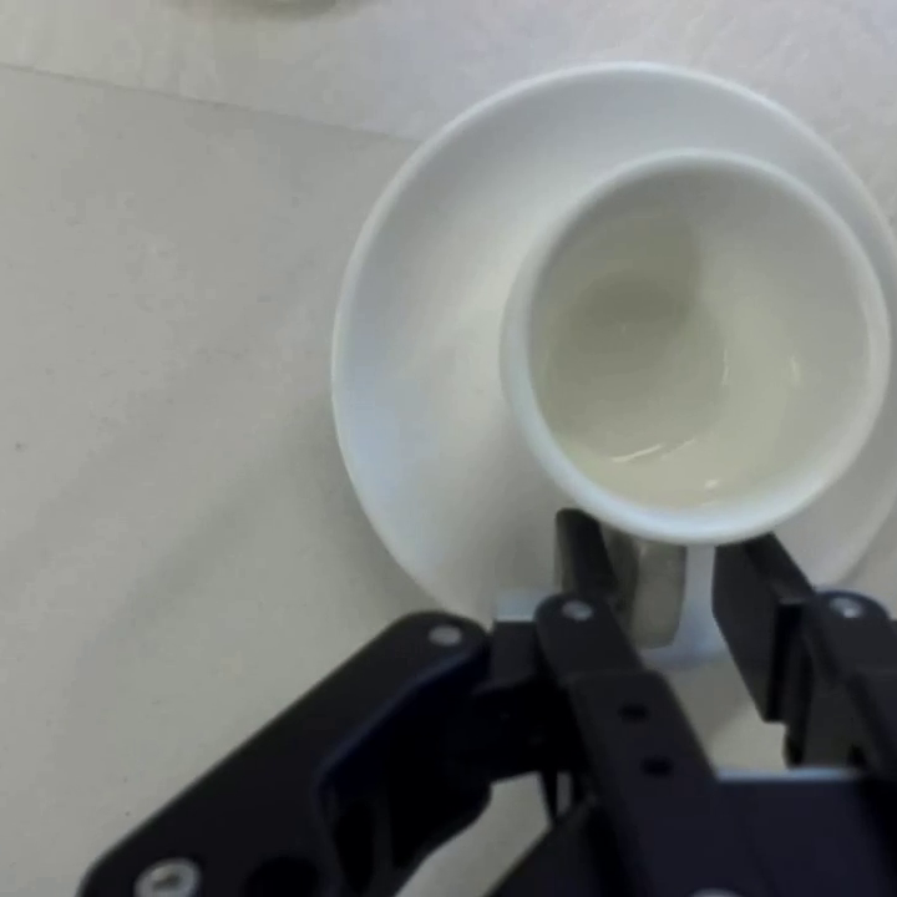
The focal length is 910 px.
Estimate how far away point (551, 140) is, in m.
0.184
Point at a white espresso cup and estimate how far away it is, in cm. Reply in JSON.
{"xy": [697, 325], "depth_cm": 18.9}
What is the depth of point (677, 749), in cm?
9.2
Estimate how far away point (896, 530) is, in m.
0.213
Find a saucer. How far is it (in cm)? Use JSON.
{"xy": [459, 496], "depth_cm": 18.5}
